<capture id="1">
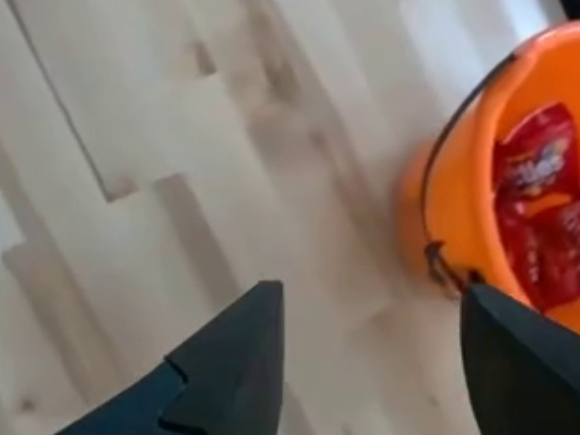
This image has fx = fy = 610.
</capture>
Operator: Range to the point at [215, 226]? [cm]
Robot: 34.9 cm
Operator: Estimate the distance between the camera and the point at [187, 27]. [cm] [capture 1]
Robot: 35.5 cm
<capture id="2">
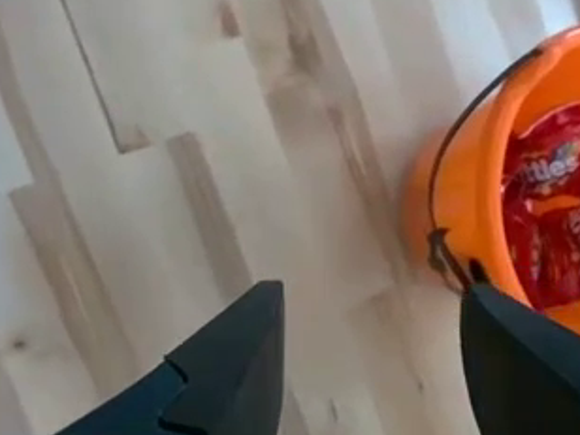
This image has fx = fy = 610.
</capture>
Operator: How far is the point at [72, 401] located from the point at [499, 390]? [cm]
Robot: 28.0 cm
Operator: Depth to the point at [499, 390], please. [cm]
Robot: 8.9 cm
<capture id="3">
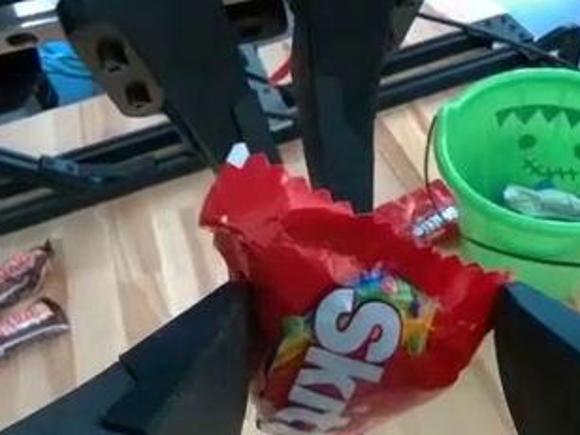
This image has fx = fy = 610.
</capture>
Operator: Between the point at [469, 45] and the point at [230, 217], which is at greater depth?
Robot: the point at [469, 45]
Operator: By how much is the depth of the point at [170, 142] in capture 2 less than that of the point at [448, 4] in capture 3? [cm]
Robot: 41.9 cm
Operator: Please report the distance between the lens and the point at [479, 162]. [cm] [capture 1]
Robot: 25.4 cm
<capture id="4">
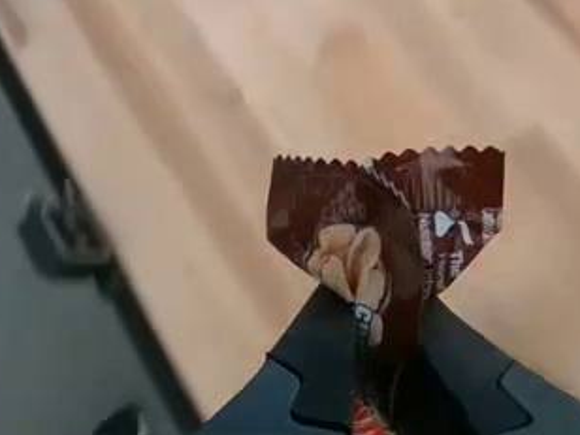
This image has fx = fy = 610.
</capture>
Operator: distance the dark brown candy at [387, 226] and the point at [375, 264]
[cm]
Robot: 0.6 cm
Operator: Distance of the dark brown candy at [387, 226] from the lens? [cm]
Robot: 9.6 cm
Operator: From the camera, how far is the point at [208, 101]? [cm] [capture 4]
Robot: 43.4 cm
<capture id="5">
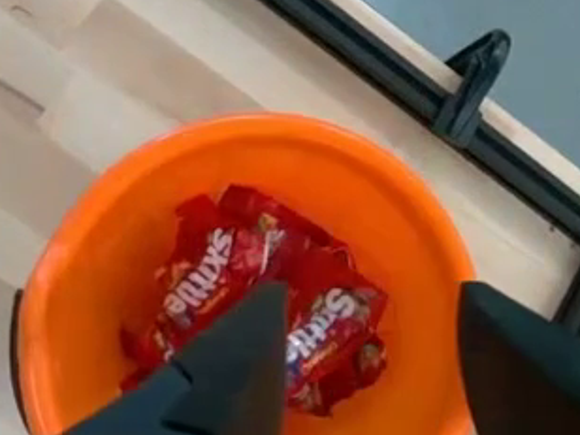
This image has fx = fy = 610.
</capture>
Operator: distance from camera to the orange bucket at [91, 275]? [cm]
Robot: 23.4 cm
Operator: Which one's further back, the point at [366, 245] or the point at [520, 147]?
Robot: the point at [520, 147]
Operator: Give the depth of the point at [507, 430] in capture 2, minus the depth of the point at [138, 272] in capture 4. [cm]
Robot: -35.0 cm
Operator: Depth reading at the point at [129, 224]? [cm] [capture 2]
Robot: 33.2 cm
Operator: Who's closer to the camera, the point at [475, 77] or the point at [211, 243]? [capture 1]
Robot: the point at [211, 243]
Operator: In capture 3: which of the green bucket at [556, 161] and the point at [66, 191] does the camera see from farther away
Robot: the point at [66, 191]
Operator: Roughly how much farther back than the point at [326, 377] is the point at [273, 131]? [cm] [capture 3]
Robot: 53.4 cm
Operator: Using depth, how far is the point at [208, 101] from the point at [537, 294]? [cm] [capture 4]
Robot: 25.2 cm
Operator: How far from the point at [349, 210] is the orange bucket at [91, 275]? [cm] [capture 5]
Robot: 11.0 cm
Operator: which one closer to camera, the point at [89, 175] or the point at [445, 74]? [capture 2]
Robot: the point at [89, 175]
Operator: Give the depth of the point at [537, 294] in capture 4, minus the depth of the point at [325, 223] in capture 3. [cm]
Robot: 22.8 cm
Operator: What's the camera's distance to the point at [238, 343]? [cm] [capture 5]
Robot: 8.1 cm
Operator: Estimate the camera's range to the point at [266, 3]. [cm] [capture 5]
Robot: 37.2 cm
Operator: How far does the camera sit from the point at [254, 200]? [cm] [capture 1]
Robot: 35.8 cm
